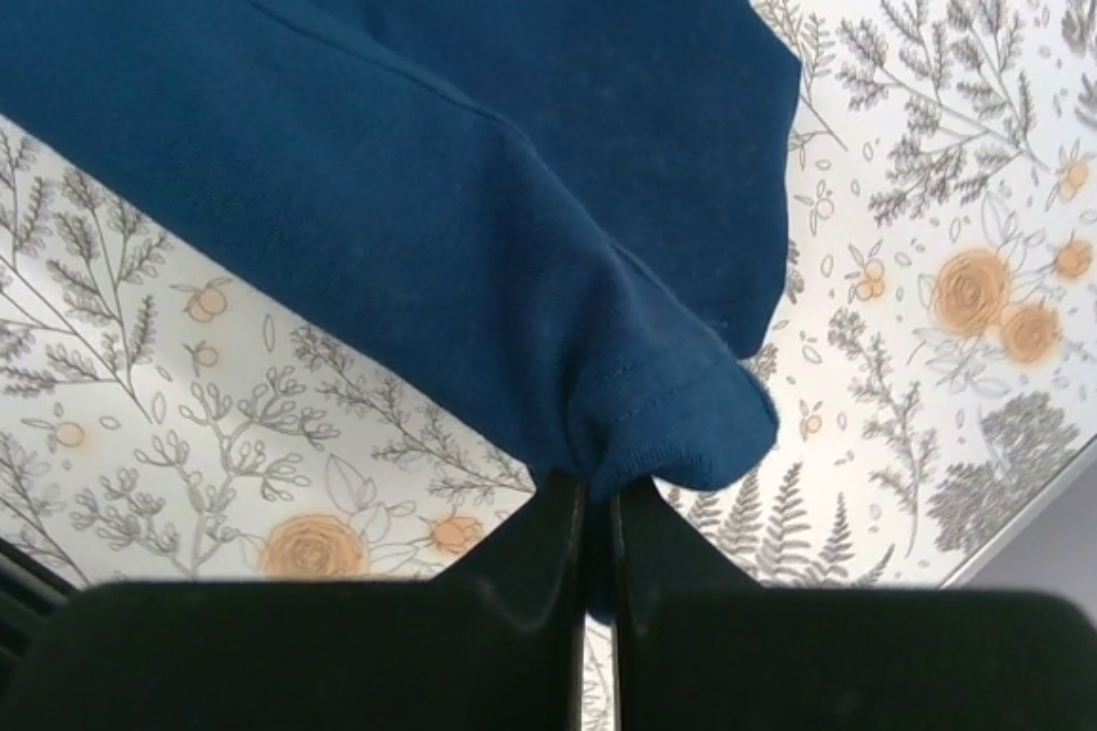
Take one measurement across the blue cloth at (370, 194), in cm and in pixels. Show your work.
Physical size ≈ 22.2 cm
Opposite edges: (122, 194), (783, 194)
Apparent size = 783 − 122 = 661 px
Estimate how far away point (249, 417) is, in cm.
27.5
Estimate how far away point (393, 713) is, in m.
0.03
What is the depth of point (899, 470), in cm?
34.9
